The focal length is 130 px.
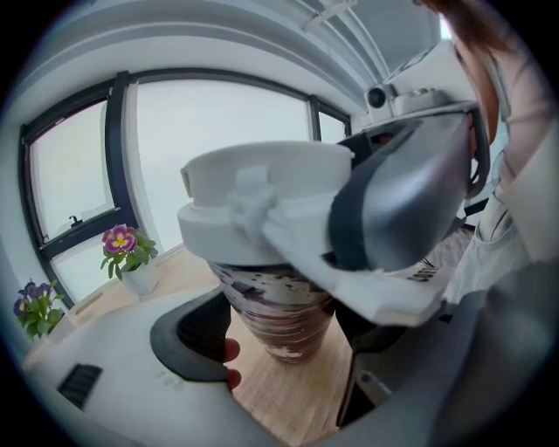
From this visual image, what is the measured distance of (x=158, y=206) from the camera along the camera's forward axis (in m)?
0.649

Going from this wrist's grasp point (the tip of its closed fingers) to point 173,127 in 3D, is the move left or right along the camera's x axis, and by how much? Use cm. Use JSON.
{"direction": "left", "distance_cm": 68.2}

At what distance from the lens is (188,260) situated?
1.027 ft

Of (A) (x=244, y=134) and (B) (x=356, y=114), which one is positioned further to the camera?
(B) (x=356, y=114)

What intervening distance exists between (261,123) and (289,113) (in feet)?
1.192

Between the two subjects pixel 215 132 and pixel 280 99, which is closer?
pixel 215 132

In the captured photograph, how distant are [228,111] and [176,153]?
0.472 m

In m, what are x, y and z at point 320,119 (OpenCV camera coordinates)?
(0.452, -1.180, 1.244)

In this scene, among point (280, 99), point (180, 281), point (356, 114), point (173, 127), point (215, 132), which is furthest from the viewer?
point (356, 114)

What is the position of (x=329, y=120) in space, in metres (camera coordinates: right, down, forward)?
(0.598, -1.259, 1.340)

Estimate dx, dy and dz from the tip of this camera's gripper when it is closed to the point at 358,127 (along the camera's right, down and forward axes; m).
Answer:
(1.098, -1.411, 1.379)

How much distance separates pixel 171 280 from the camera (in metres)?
0.238

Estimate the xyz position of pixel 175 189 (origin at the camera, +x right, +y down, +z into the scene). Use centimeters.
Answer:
(-66.9, -21.2, 69.4)

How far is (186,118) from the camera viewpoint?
0.604 metres

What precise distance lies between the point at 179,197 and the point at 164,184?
0.415 ft

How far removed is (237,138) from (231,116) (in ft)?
0.570

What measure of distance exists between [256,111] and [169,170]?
2.601 feet

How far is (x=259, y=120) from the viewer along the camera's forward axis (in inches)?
35.77

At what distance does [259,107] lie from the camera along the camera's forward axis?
874mm

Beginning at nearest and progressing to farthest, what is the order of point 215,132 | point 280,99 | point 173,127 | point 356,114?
point 173,127 → point 215,132 → point 280,99 → point 356,114

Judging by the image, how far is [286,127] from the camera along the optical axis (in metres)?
1.070

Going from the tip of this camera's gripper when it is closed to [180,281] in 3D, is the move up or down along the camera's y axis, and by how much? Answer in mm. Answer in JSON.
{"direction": "down", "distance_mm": 79}

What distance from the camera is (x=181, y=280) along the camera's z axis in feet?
0.789

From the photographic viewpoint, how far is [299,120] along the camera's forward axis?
1138 mm

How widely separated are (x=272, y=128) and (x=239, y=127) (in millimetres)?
305

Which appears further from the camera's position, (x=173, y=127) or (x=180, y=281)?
(x=173, y=127)

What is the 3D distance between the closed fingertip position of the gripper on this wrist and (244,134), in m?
1.085
